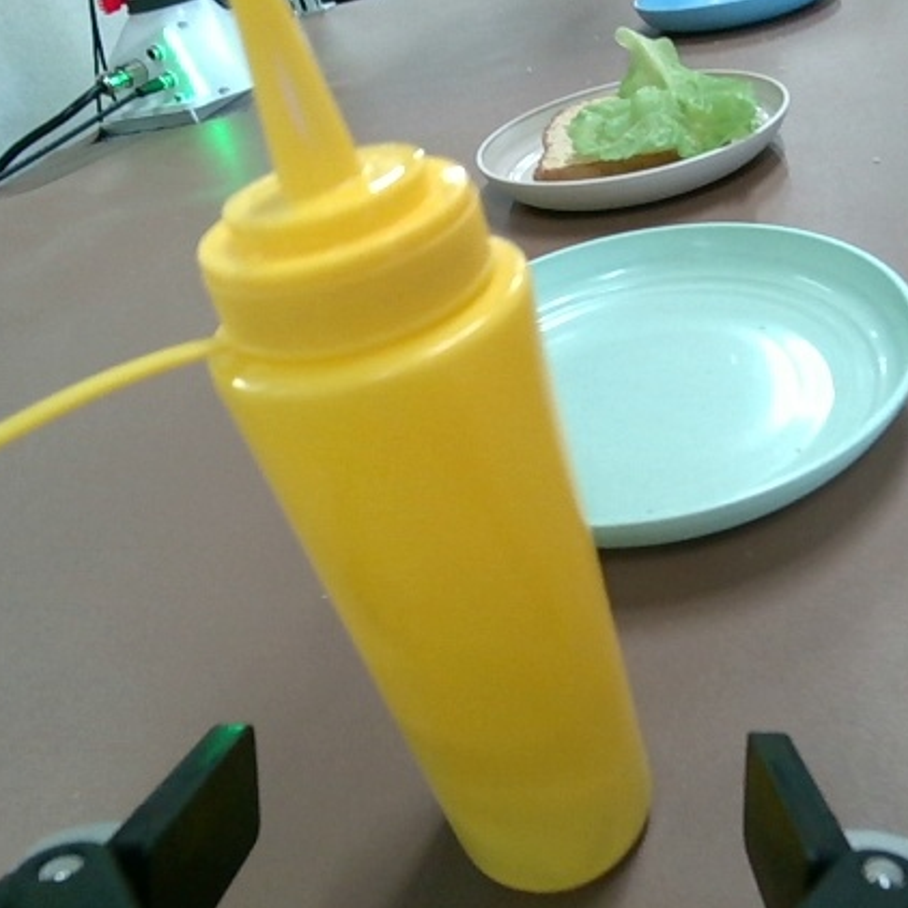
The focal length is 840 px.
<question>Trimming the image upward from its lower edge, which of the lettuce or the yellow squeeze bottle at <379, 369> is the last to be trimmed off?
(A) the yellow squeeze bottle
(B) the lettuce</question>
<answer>(B) the lettuce</answer>
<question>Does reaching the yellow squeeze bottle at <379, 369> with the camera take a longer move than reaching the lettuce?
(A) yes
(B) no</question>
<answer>(B) no</answer>
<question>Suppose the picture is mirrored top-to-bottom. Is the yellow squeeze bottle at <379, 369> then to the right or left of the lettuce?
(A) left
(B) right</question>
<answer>(A) left</answer>
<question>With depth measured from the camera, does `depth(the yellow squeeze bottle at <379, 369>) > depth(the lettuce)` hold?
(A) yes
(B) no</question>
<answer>(B) no</answer>
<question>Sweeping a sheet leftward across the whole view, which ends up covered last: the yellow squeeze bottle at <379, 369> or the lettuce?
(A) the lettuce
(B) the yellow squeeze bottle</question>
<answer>(B) the yellow squeeze bottle</answer>
